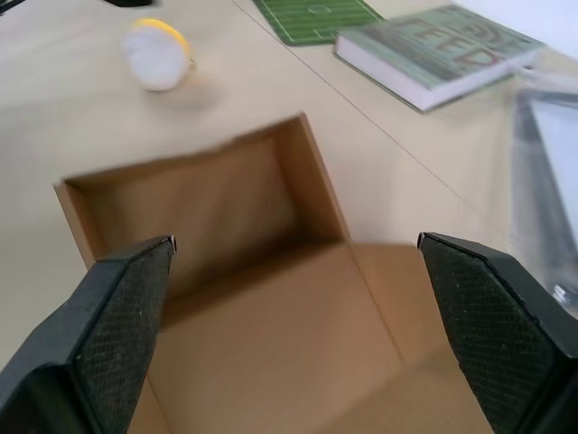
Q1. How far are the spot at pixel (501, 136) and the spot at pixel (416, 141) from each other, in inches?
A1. Roughly 4.3 in.

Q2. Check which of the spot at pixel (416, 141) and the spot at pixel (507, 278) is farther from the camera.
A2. The spot at pixel (416, 141).

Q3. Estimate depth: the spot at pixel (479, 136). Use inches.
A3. Roughly 16.0 in.

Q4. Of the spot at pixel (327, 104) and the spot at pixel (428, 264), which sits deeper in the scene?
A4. The spot at pixel (327, 104).

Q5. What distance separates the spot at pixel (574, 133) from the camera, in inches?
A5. Roughly 15.5 in.

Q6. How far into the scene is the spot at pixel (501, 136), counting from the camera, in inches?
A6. Roughly 16.1 in.

